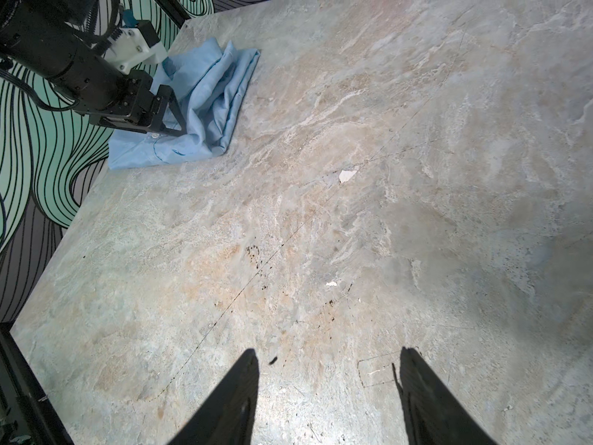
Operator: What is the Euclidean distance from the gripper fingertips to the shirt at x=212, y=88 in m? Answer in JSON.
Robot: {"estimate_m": 0.417}
